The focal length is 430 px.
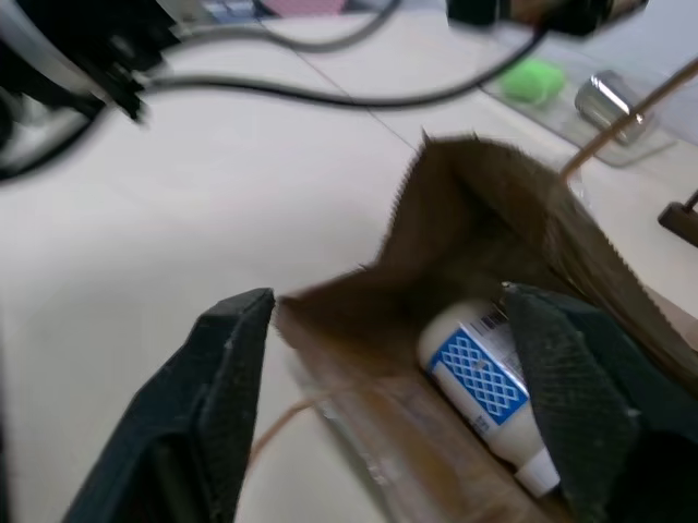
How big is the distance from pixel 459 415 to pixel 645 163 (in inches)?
17.95

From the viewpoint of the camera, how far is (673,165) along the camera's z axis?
0.52m

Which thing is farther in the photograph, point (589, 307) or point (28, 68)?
point (28, 68)

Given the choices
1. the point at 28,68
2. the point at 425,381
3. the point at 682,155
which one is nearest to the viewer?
the point at 28,68

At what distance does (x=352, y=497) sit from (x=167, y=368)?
0.565ft

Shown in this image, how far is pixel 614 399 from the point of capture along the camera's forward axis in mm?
62

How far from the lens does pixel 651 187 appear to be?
478 millimetres

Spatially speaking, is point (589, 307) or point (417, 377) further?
point (417, 377)

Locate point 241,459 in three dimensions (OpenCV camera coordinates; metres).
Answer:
(-0.018, 0.035, 0.074)

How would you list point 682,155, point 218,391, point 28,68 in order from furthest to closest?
point 682,155
point 28,68
point 218,391

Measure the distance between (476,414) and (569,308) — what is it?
16.3 centimetres

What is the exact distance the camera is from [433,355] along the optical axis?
23.7 centimetres

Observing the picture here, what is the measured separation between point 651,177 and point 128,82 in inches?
21.64

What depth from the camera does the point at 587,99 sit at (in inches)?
22.18

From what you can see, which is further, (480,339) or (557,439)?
(480,339)

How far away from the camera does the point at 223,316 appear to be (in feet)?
0.25

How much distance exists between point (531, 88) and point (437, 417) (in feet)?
1.69

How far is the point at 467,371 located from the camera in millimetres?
224

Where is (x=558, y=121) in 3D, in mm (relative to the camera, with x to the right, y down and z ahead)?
(283, -183, 557)

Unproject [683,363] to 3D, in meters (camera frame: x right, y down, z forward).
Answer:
(0.113, 0.034, 0.141)

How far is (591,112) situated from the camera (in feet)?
1.84

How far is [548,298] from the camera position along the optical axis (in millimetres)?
86

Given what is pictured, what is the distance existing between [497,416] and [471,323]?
0.05 m
